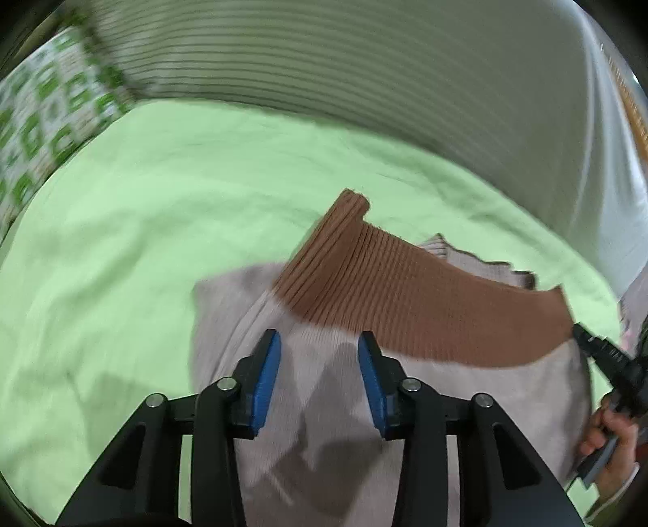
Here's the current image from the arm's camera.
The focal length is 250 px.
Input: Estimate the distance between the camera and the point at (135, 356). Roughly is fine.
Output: Around 11cm.
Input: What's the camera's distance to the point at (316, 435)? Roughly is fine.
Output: 10cm from the camera.
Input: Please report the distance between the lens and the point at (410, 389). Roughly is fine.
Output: Close to 7cm.
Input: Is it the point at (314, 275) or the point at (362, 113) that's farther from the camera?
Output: The point at (362, 113) is further.
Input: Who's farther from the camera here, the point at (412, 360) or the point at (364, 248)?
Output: The farther one is the point at (364, 248).
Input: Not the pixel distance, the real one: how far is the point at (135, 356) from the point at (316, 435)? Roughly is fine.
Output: The distance is about 11cm.
